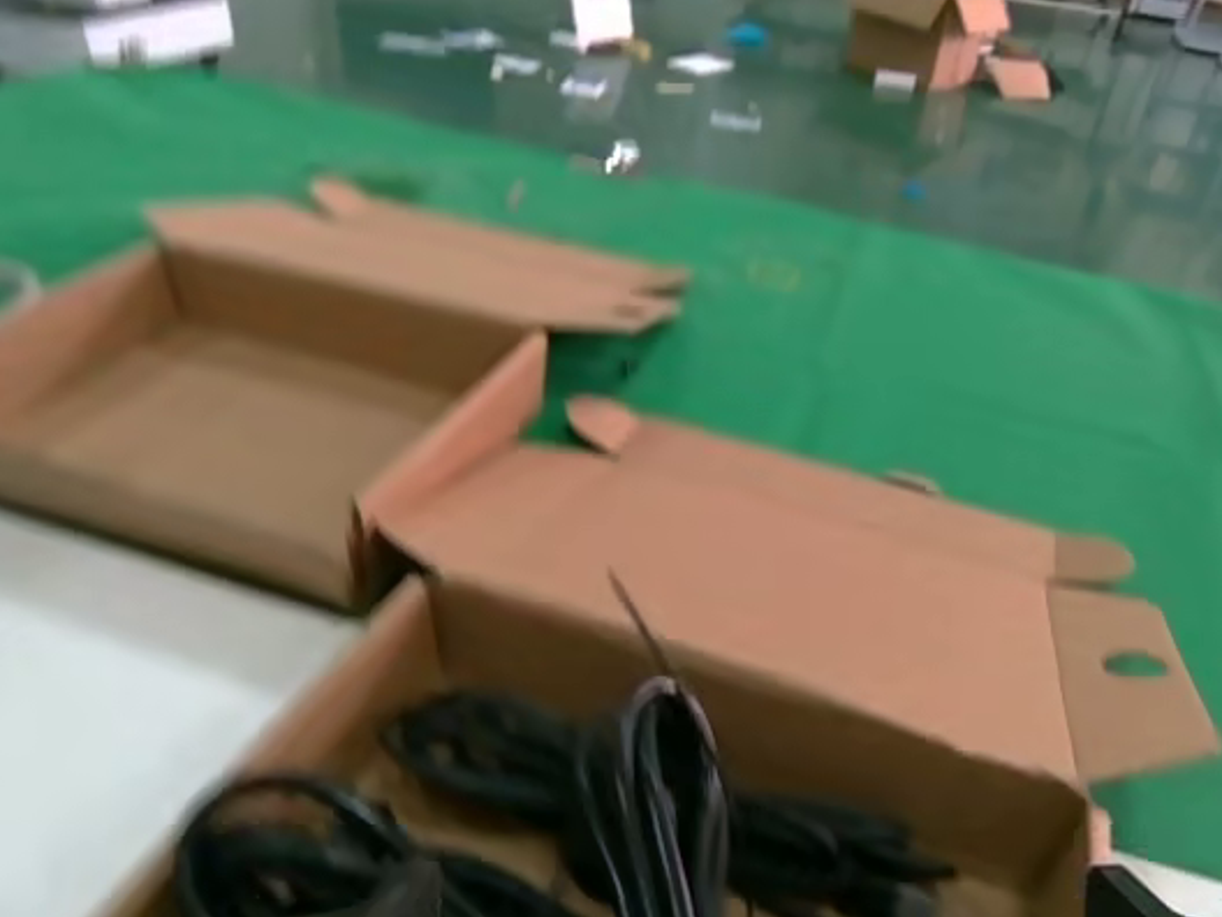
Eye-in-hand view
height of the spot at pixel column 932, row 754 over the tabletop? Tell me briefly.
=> It's 5.0 centimetres up.
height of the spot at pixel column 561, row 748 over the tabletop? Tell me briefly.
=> Its height is 2.8 centimetres.
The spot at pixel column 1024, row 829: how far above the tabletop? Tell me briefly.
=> It's 3.3 centimetres up.
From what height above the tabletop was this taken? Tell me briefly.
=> It's 29.1 centimetres up.
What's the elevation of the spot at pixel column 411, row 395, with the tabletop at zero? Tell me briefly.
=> It's 0.0 centimetres up.
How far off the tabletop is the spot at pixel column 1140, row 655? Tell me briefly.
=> Its height is 3.2 centimetres.
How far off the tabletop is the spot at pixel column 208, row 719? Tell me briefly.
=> It's 0.0 centimetres up.
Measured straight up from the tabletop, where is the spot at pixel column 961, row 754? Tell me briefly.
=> It's 5.4 centimetres up.
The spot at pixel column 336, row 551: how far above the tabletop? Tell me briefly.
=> Its height is 3.4 centimetres.
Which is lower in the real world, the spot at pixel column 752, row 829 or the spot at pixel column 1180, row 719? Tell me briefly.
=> The spot at pixel column 752, row 829 is lower.
